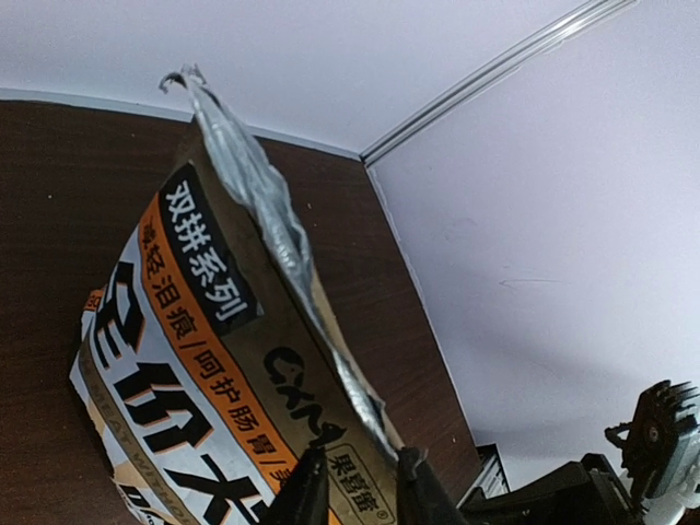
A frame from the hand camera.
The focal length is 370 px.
Prompt: When you look at this picture and think about how far things are from the camera, which would you say is nearer, point <347, 208> or point <280, 243>?
Response: point <280, 243>

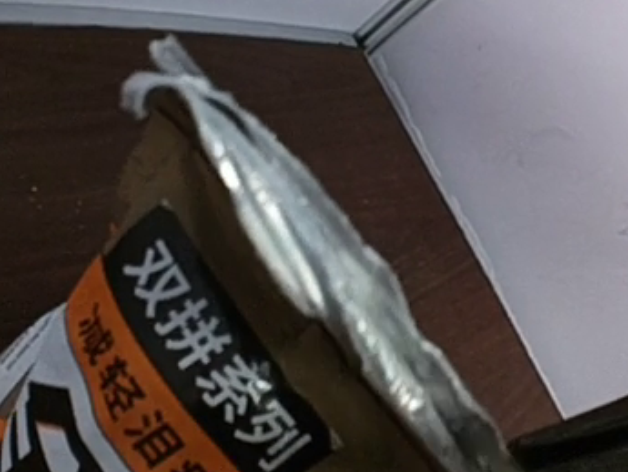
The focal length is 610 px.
Prompt: When you look at this picture and think about how far things are from the camera, which would you say is nearer, point <337, 461> or point <286, 181>?
Response: point <286, 181>

